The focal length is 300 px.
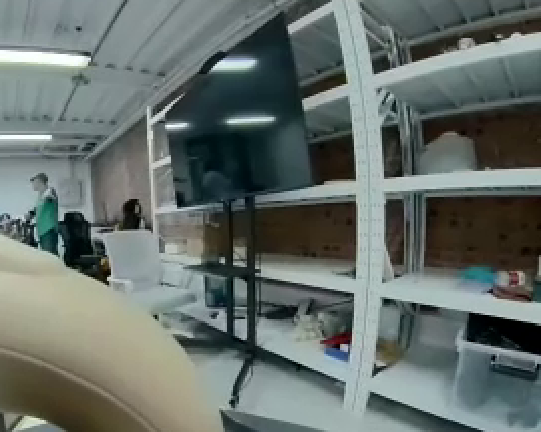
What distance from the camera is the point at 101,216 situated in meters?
5.299

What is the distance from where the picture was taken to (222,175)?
1633mm

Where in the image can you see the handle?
[31, 336]

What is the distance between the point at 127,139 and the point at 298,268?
3.916m

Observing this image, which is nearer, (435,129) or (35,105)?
(435,129)

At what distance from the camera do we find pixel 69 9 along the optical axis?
2056mm

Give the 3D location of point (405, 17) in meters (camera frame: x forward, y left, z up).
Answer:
(1.486, -0.735, 1.002)

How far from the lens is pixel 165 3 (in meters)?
2.424

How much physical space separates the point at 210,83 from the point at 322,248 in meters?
1.302

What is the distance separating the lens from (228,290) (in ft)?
5.813

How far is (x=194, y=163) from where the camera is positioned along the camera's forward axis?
72.65 inches

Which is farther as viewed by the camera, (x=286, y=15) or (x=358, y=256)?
(x=286, y=15)

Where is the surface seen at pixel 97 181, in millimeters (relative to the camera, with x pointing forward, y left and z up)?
(5571, 3477, 801)

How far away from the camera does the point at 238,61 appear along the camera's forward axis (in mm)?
1410

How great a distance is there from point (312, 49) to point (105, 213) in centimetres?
491.2

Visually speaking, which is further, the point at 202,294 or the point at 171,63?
the point at 171,63

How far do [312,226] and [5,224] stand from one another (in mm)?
4583

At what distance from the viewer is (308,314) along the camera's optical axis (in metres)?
2.064
